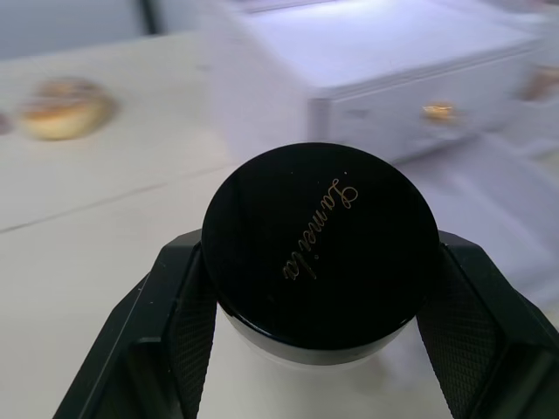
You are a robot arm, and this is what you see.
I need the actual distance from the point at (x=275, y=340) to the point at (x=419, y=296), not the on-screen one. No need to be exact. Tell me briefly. Estimated: 3 centimeters.
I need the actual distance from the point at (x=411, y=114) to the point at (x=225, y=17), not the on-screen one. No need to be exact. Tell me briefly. Estimated: 13 centimeters.
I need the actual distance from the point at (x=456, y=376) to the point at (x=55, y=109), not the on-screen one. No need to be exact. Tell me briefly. Estimated: 43 centimeters.
